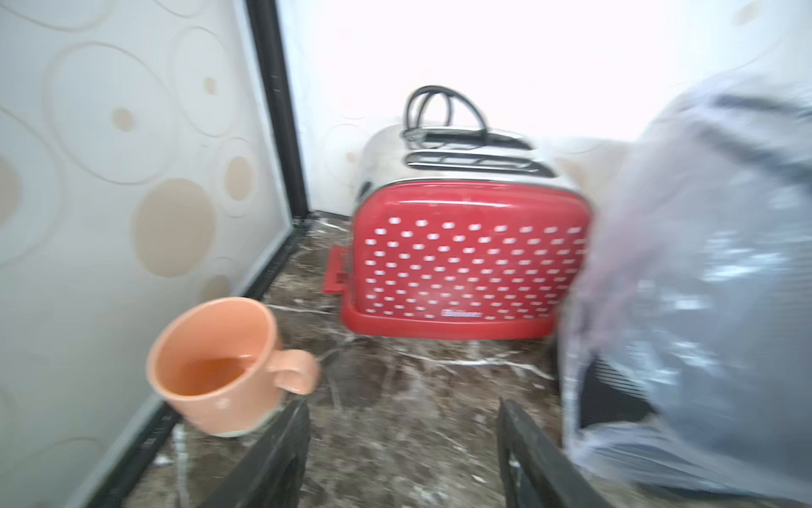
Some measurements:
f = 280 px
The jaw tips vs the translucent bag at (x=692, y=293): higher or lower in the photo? Lower
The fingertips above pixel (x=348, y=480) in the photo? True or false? True
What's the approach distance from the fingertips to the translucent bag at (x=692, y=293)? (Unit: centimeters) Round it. 6
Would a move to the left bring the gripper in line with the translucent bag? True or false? False
